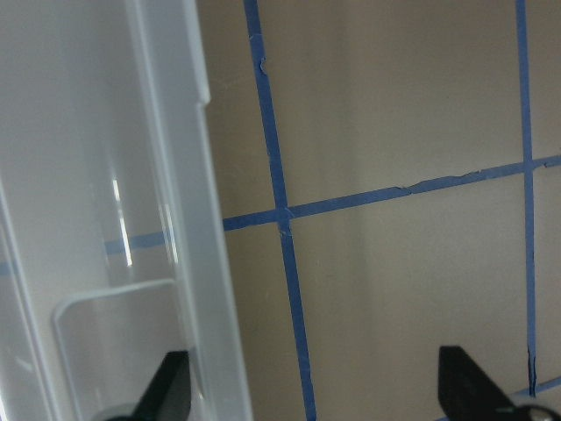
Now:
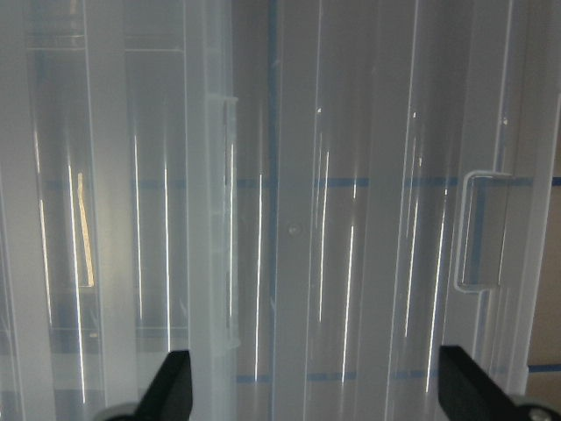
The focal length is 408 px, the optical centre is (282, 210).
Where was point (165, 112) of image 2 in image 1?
out of view
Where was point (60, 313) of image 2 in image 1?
out of view
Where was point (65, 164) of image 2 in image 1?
out of view
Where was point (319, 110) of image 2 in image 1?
out of view
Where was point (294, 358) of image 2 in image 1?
out of view
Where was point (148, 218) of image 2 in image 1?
out of view
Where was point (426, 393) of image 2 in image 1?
out of view
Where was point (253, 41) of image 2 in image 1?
out of view
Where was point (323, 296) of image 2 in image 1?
out of view
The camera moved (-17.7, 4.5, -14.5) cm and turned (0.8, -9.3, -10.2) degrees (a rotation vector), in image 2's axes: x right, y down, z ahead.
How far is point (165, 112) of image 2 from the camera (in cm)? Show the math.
Same point in image 1: out of view, so can't triangulate
Depth by eye ≈ 43.0 cm
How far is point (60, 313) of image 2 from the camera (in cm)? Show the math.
Same point in image 1: out of view, so can't triangulate
Depth by eye ≈ 45.9 cm
